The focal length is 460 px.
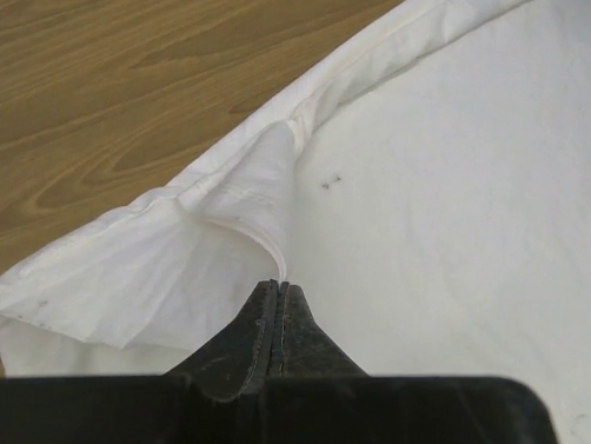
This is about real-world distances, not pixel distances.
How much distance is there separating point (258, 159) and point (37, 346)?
0.586 ft

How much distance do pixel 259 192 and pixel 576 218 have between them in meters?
0.24

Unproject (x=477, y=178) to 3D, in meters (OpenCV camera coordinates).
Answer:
(0.134, -0.032, 0.340)

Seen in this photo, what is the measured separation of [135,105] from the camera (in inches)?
13.86

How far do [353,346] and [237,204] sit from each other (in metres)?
0.12

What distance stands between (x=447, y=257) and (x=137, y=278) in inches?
8.03

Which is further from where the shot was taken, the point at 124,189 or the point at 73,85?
the point at 73,85

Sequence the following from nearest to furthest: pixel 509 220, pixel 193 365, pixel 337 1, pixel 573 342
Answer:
pixel 193 365, pixel 573 342, pixel 509 220, pixel 337 1

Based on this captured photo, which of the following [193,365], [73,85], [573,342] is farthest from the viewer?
[73,85]

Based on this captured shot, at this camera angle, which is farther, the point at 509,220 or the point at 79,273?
the point at 509,220

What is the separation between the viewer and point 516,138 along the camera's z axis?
354mm

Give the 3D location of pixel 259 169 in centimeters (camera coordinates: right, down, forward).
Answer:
(-2.1, -3.1, 27.6)

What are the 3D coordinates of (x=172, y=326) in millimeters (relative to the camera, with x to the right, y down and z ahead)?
(-72, 62, 268)

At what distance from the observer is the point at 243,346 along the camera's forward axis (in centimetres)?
9.0

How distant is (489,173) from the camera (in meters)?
0.34

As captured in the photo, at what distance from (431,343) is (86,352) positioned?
0.22 metres

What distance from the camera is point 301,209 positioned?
32.5 cm

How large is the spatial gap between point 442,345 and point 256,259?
0.13 m

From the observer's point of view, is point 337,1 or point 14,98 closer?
point 14,98

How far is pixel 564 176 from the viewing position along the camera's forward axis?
0.34m

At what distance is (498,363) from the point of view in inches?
11.46

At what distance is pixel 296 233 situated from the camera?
1.043ft

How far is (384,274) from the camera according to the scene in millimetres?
310
